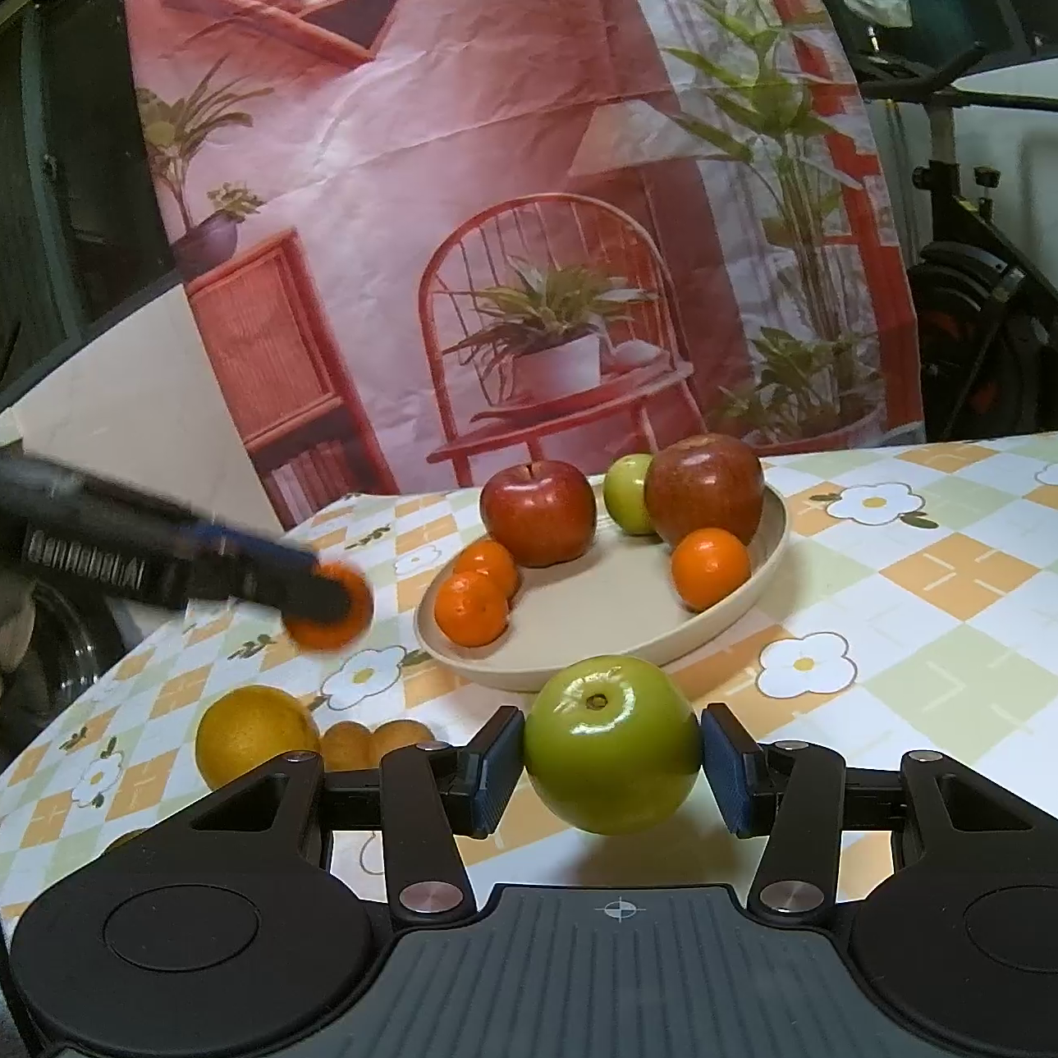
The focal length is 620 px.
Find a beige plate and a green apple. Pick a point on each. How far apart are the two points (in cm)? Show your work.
Beige plate: at (611, 602), depth ≈ 30.4 cm
Green apple: at (611, 739), depth ≈ 12.8 cm
Gap across the image ≈ 2.2 cm
Depth gap = 30.4 - 12.8 = 17.6 cm
Distance = √(gap across the image² + depth gap²) = √(2.2² + 17.6²) = 17.7 cm
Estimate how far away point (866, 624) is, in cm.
23.3
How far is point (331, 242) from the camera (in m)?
0.75
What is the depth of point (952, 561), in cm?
25.0
